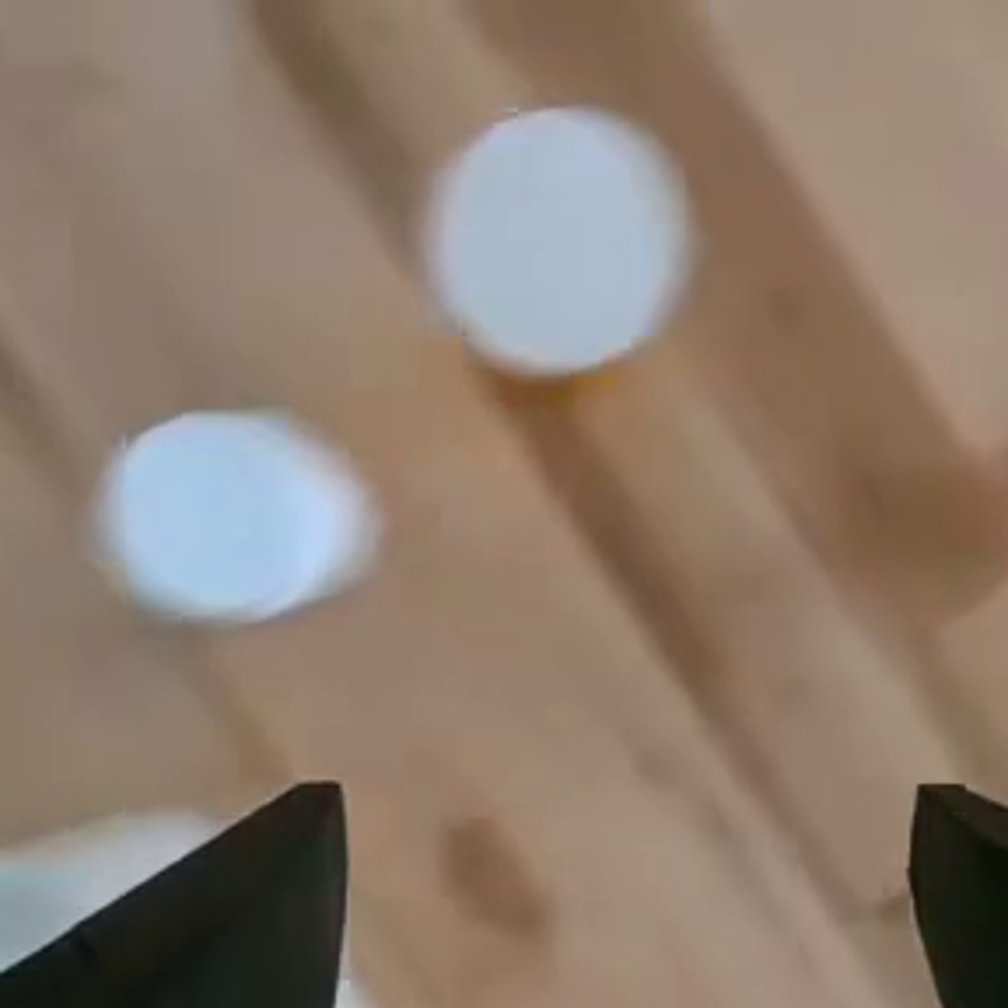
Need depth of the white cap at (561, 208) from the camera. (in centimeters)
Roughly 20.0 centimeters
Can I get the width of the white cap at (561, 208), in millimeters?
Roughly 46 millimeters
